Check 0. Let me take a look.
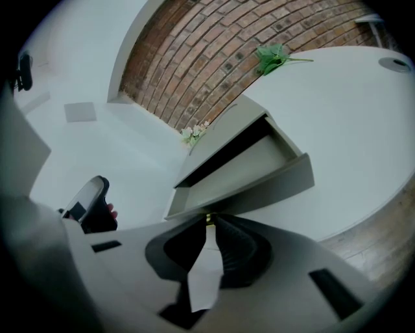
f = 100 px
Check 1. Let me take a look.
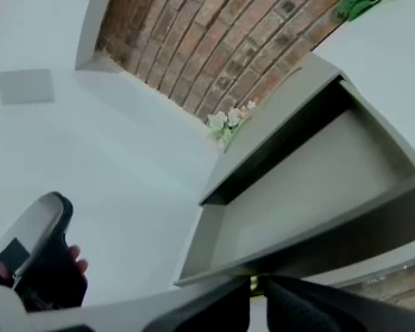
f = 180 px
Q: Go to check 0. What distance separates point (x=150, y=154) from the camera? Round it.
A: 0.55 meters
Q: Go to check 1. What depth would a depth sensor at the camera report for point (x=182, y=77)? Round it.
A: 0.66 meters
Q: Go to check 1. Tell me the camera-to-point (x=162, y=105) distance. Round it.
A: 0.72 meters
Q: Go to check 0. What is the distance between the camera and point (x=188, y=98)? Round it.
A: 0.50 meters
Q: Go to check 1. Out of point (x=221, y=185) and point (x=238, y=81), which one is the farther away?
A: point (x=238, y=81)
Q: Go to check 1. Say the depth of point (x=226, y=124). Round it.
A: 0.57 meters
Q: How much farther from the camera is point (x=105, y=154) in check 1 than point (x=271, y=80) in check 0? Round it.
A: 0.41 meters
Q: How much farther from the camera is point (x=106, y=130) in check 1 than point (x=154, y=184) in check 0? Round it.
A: 0.12 meters
